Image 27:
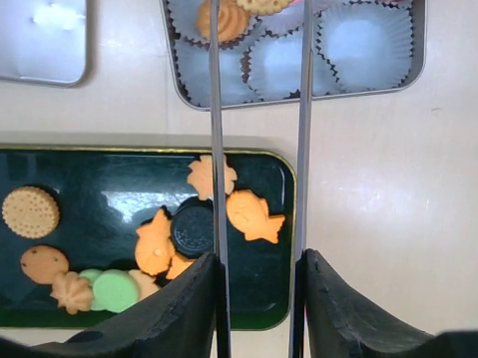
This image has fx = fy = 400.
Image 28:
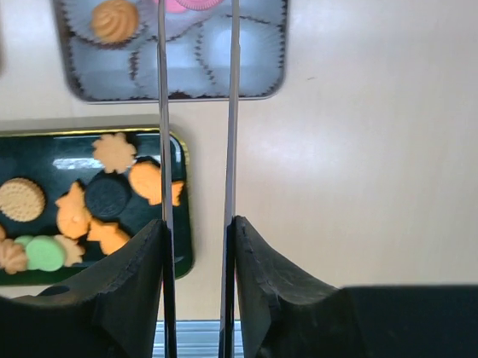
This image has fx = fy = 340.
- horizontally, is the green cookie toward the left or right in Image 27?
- Left
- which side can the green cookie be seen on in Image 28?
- Left
